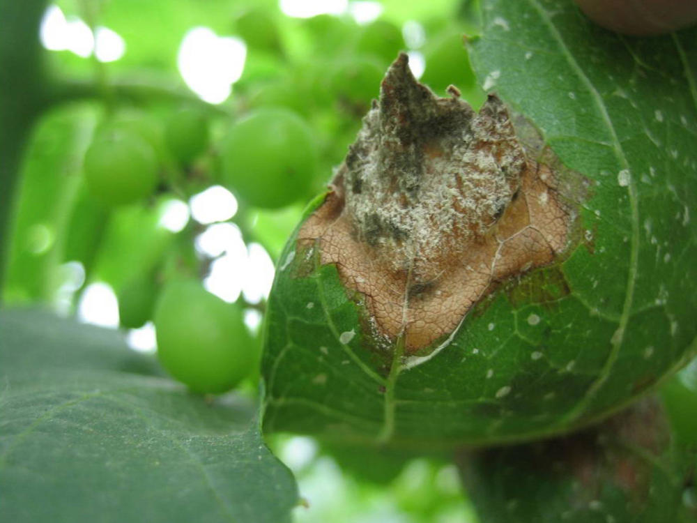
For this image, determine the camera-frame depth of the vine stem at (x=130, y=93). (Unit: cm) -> 15.5 cm
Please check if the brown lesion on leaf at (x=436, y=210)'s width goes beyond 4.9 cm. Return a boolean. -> false
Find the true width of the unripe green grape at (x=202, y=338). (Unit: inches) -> 0.4 in
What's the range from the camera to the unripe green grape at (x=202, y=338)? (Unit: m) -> 0.121 m
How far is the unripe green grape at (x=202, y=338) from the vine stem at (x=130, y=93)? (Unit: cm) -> 4.9 cm
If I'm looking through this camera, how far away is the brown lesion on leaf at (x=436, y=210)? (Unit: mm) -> 102 mm
